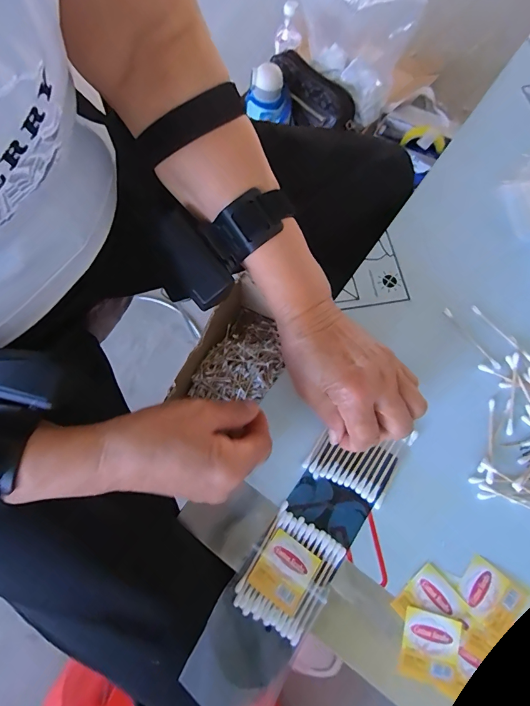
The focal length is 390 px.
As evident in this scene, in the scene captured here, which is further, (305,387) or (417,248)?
(417,248)

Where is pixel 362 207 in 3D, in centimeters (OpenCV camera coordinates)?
(11.2, -16.8, 44.2)

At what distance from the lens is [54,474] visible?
0.744ft

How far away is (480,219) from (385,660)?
0.41 meters

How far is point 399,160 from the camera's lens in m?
0.42

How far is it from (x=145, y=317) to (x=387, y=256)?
61.3cm

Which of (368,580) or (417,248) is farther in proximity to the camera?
(417,248)

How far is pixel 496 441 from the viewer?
32.9 cm

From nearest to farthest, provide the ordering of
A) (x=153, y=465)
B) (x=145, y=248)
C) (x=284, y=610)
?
(x=153, y=465) < (x=284, y=610) < (x=145, y=248)

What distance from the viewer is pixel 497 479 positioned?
1.030ft

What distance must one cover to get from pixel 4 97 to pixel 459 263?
0.39 metres

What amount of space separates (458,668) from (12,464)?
1.080 ft

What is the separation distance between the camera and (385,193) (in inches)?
17.01

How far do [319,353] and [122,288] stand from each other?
0.24 meters

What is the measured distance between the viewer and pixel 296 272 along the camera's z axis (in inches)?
11.28

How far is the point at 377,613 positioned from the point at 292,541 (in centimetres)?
8.1

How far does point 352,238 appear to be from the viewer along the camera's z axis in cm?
45.3

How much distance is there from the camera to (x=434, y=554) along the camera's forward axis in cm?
30.1

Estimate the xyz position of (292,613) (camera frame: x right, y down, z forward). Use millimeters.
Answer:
(20, 187, 277)

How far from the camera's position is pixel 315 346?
0.915 ft

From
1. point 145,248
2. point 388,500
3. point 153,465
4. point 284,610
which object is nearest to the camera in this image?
point 153,465

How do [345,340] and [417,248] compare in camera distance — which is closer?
[345,340]

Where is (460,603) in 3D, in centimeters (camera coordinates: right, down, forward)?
(14.6, 18.7, 28.8)
